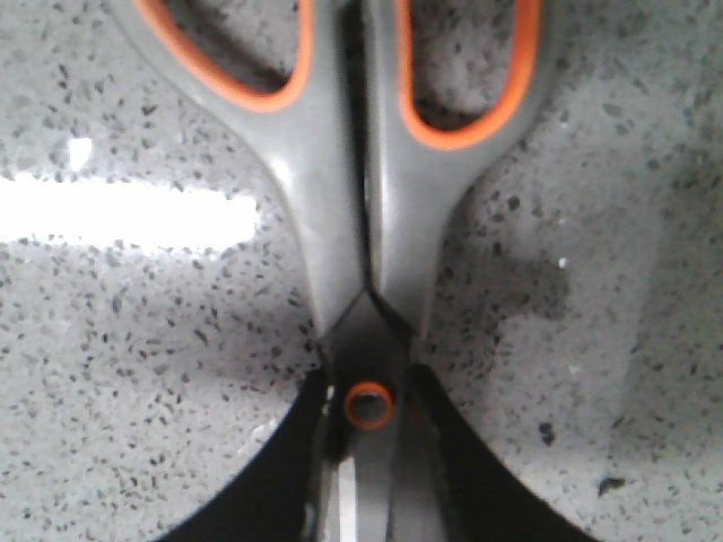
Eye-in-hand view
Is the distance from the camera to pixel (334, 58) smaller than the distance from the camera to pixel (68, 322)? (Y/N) Y
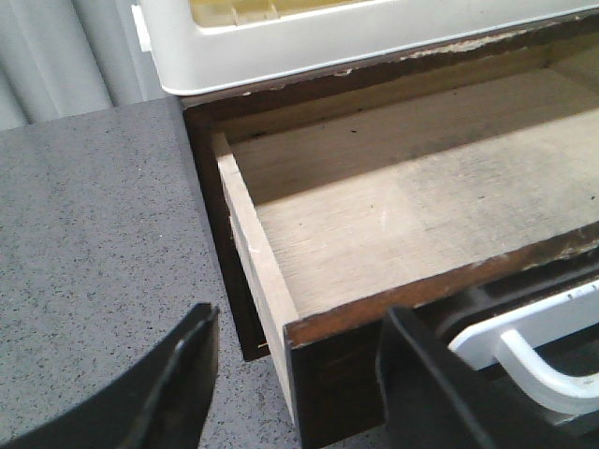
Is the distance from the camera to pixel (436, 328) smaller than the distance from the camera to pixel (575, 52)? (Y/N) Y
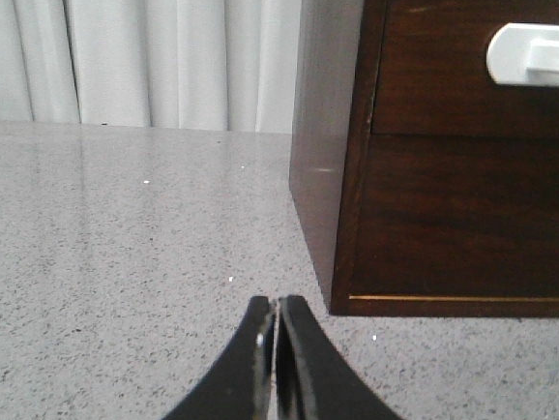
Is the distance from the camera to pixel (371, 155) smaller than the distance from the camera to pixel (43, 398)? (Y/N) N
